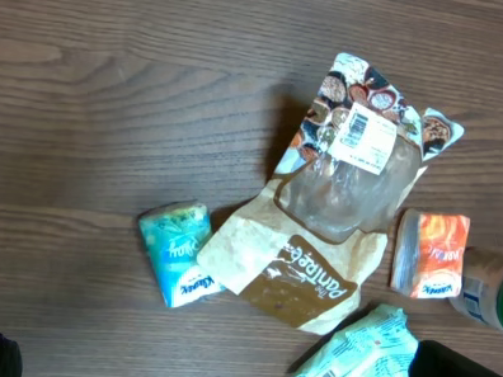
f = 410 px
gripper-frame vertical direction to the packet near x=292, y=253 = Down
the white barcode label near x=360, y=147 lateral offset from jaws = 10.7 centimeters to the right
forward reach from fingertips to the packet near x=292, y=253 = 19.1 centimeters
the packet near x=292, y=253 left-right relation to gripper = Right
